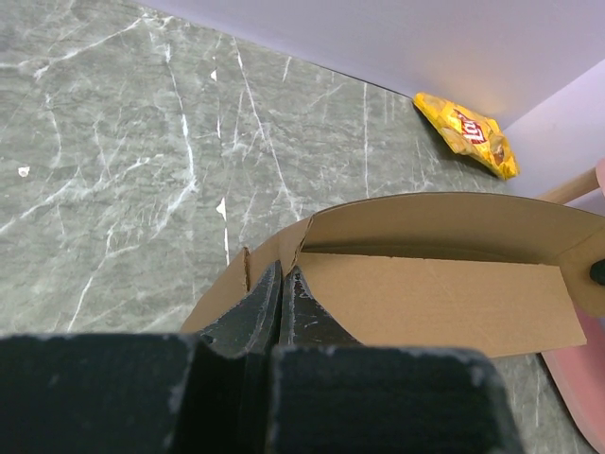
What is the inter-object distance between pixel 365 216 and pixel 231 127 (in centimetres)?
32.1

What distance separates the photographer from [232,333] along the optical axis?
0.081 metres

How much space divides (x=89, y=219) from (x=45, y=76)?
6.44 inches

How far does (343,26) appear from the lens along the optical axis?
564 millimetres

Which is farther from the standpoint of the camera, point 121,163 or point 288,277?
point 121,163

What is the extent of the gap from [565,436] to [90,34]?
0.789 meters

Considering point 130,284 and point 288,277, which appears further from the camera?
point 130,284

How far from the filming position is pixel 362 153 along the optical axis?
55.5cm

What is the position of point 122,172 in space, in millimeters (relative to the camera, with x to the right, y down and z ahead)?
(-175, -56, 361)

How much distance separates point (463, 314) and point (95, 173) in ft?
1.098

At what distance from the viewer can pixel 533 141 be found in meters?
0.744

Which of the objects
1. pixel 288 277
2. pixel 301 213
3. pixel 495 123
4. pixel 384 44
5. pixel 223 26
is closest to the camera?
pixel 288 277

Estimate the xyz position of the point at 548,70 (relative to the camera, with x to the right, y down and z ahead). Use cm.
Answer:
(45.8, -29.4, 67.7)

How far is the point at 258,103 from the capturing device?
0.494 meters

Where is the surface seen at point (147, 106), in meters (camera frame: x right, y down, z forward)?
(-0.170, -0.136, 0.408)

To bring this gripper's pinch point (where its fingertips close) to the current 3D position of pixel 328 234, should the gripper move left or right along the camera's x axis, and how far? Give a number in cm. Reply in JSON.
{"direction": "right", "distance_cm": 1.9}

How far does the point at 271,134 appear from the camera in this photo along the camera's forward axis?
0.481m

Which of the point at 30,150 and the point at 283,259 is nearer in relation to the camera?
the point at 283,259

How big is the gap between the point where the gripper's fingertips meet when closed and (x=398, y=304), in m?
0.089

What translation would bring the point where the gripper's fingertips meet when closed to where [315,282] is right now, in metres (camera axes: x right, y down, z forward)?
(0.013, 0.010, 0.042)

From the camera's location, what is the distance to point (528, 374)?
52.3 centimetres

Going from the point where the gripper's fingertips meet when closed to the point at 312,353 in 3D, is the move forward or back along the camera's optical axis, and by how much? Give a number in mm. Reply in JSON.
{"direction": "back", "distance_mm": 116}

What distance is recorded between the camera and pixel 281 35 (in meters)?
0.564

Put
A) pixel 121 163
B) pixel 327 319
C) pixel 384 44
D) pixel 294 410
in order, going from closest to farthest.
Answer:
1. pixel 294 410
2. pixel 327 319
3. pixel 121 163
4. pixel 384 44

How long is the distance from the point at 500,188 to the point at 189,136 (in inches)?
23.65

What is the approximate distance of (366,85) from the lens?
0.643 meters

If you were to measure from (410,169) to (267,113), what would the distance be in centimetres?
25.2
